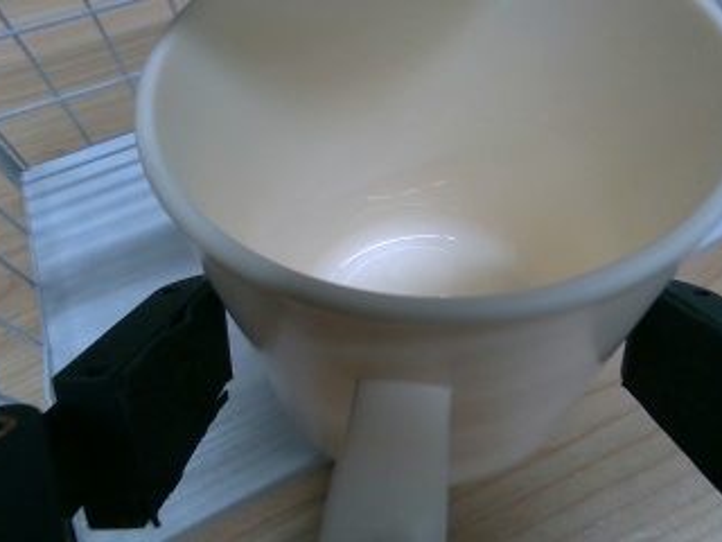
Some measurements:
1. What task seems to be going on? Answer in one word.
grasping
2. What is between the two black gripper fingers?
a cream mug
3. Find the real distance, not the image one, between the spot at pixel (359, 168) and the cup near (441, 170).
2.2 cm
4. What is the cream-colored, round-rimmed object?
a mug
